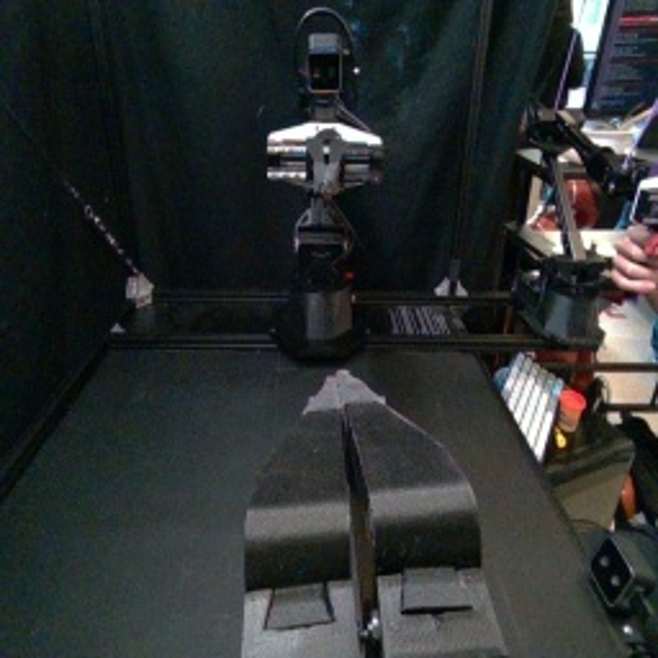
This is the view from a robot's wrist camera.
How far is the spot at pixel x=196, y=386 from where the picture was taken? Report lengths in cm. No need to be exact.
66 centimeters.
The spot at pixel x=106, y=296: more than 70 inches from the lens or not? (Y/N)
N.
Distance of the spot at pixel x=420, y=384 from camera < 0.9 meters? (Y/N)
Y.
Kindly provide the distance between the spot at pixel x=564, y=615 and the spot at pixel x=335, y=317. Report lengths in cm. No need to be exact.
46 centimeters.
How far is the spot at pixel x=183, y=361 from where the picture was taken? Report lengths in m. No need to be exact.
0.72 meters.
